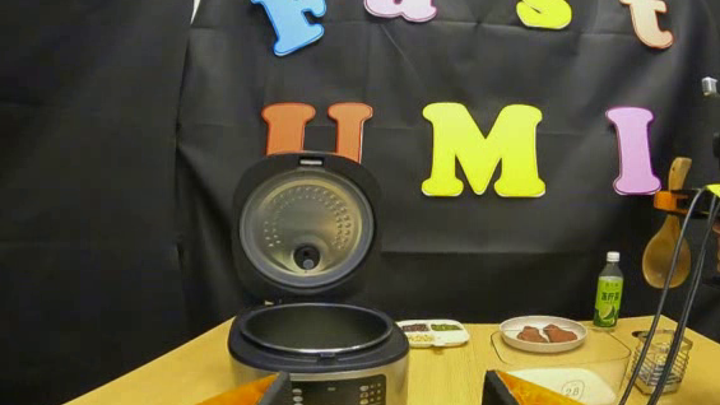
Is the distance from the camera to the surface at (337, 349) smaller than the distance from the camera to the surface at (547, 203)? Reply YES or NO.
YES
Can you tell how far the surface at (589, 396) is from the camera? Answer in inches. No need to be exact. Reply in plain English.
Approximately 17 inches.
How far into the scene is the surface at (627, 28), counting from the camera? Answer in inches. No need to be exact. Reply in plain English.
Close to 38 inches.
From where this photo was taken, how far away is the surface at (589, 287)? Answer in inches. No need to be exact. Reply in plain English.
I'd say 39 inches.
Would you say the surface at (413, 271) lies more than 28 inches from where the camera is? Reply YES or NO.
YES
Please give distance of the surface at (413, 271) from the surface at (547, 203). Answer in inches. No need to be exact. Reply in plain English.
I'd say 17 inches.
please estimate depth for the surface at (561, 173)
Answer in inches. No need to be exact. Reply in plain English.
Close to 40 inches.
